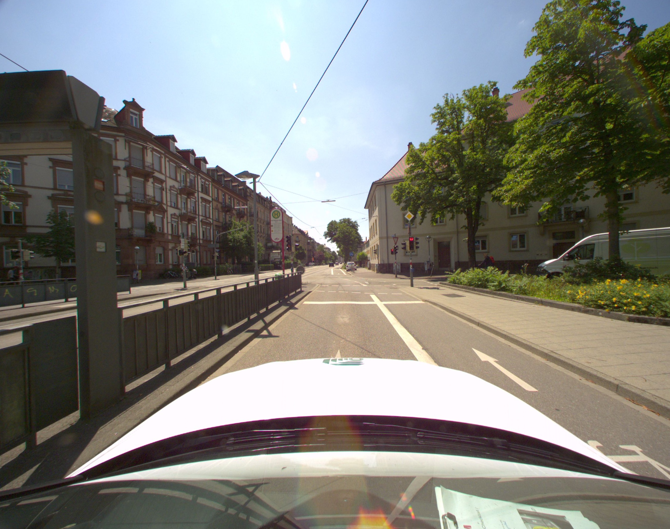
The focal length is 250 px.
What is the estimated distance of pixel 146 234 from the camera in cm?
2799

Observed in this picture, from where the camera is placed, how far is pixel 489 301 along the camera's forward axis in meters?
8.53

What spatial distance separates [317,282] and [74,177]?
17109mm

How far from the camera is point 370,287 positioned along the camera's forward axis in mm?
15657

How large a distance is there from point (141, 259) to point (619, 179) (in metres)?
36.8

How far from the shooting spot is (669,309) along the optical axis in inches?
185

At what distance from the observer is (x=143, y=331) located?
310 centimetres

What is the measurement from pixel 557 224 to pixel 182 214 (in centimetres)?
4113

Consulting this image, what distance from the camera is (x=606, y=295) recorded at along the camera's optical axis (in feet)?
18.4

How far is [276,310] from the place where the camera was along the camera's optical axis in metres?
7.59

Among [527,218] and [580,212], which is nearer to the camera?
[580,212]

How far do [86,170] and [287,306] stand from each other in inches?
257

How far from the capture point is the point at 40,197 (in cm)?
2340

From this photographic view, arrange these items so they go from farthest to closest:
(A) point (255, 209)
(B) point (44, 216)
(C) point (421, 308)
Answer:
(B) point (44, 216)
(C) point (421, 308)
(A) point (255, 209)

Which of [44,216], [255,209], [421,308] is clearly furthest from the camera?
[44,216]

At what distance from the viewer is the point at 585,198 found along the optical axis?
8.72m

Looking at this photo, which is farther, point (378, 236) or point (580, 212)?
point (378, 236)

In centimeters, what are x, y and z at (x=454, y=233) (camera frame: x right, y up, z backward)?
(1165, 300, -2549)

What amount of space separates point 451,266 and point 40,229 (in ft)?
131

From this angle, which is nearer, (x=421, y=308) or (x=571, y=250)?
(x=421, y=308)

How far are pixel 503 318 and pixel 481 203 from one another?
58.8 feet

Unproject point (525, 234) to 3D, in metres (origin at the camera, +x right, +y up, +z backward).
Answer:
(16.58, 2.47, -22.34)

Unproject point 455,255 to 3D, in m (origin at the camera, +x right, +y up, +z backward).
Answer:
(11.73, 0.71, -25.49)
